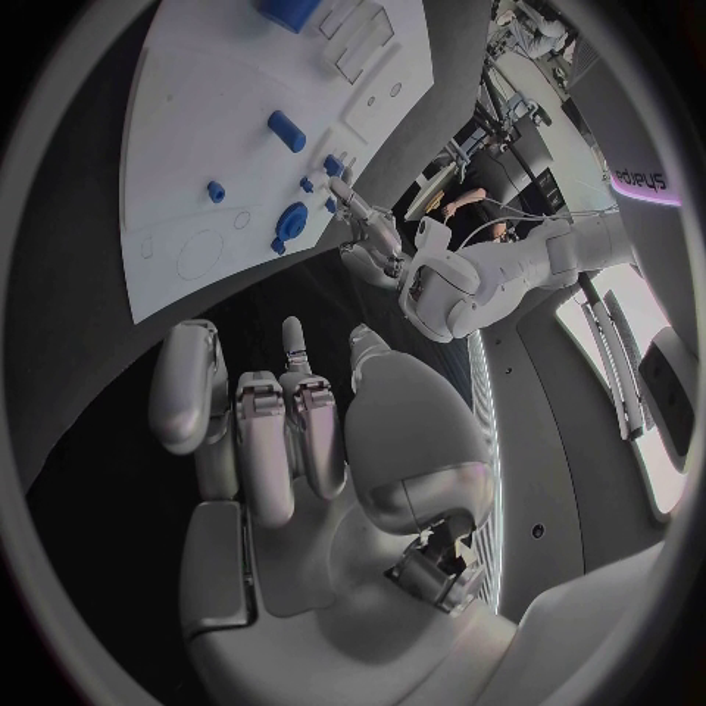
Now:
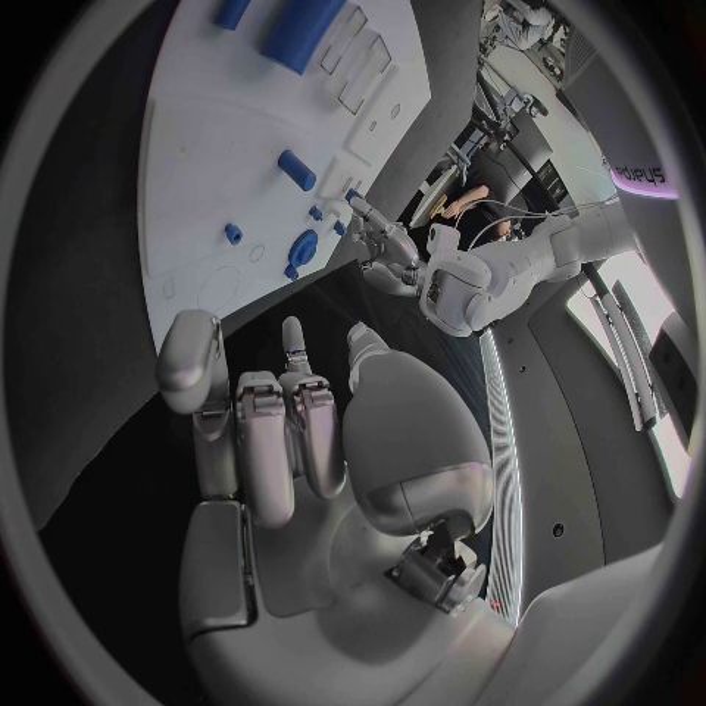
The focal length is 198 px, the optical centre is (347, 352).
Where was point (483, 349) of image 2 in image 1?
[470, 348]
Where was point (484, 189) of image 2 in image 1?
[481, 191]
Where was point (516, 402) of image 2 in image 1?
[501, 403]
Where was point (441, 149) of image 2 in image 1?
[441, 140]
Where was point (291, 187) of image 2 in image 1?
[281, 150]
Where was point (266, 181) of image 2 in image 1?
[255, 142]
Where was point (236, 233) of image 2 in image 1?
[218, 190]
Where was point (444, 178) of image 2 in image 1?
[442, 174]
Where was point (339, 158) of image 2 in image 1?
[333, 129]
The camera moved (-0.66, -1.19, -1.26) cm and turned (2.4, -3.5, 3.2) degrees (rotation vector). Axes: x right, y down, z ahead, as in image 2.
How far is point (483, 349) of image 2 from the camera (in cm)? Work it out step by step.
In image 1: (470, 348)
Lens distortion: too large to triangulate
Estimated depth ≈ 249.9 cm
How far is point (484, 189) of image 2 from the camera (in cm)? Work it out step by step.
In image 1: (481, 191)
Lens distortion: too large to triangulate
Estimated depth ≈ 114.7 cm
